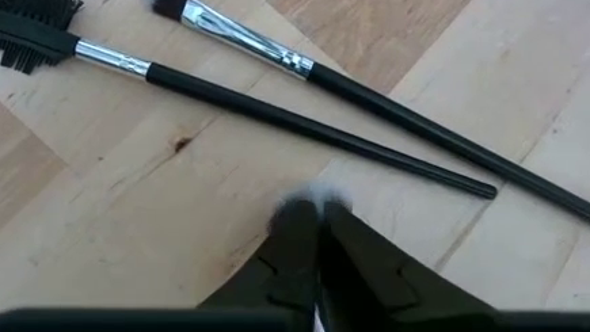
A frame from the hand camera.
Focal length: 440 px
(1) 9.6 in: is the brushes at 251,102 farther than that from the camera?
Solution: no
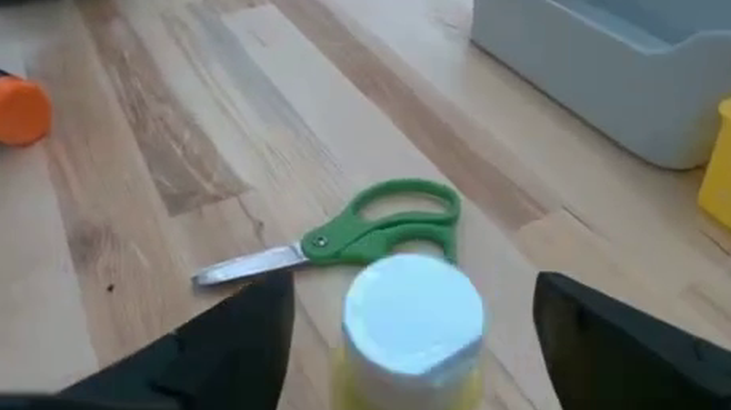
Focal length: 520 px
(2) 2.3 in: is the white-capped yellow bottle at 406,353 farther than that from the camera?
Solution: yes
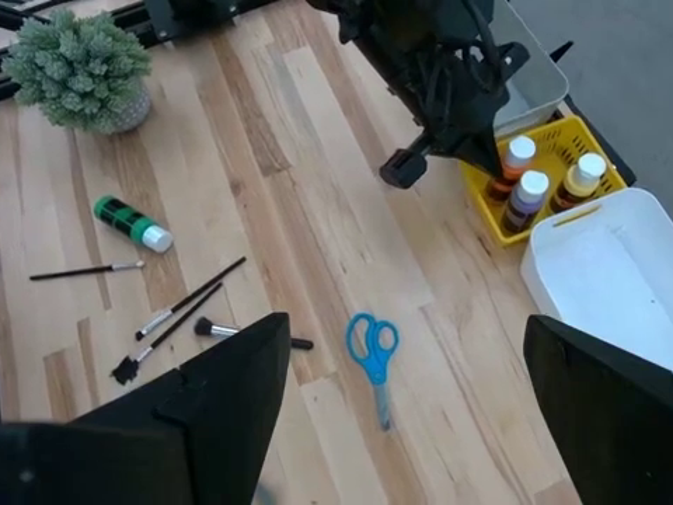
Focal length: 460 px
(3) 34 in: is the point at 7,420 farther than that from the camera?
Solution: no
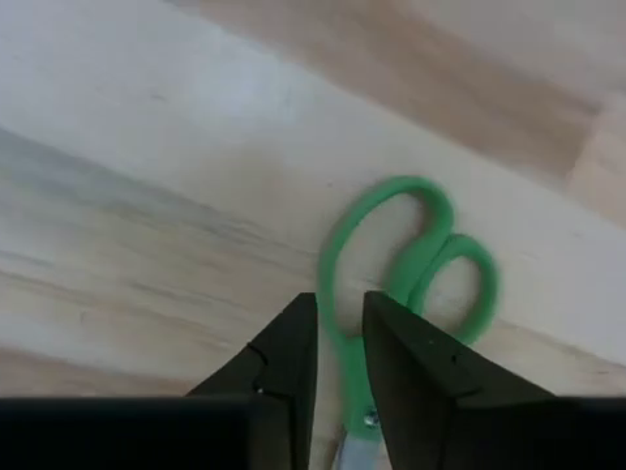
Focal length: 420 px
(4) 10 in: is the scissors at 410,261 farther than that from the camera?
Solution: no
